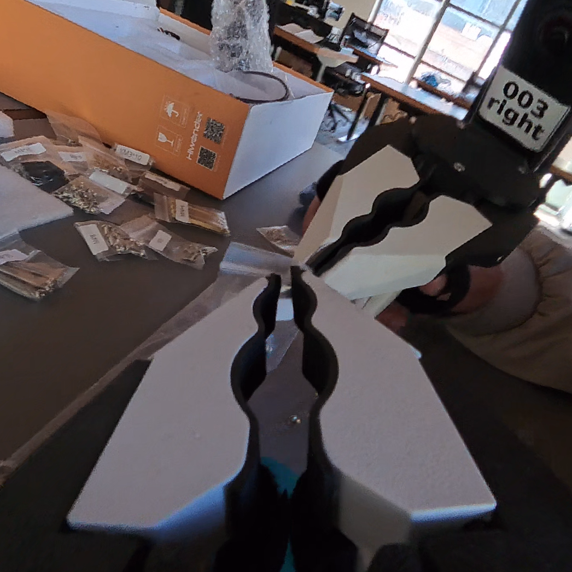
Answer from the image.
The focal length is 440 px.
Of the two, the spot at pixel (x=105, y=146) and the spot at pixel (x=21, y=535), the one nearest the camera is the spot at pixel (x=21, y=535).
The spot at pixel (x=226, y=367) lies at roughly 92 mm from the camera.
Weighing the spot at pixel (x=541, y=483) against the spot at pixel (x=557, y=316) for camera distance, the nearer is the spot at pixel (x=541, y=483).
Judging by eye, the spot at pixel (x=402, y=444) is 74 mm from the camera.
In this image, the depth of the spot at pixel (x=285, y=559) is roughly 164 mm.
The vector from the spot at pixel (x=557, y=316) to the spot at pixel (x=402, y=444) has a length of 310 mm.
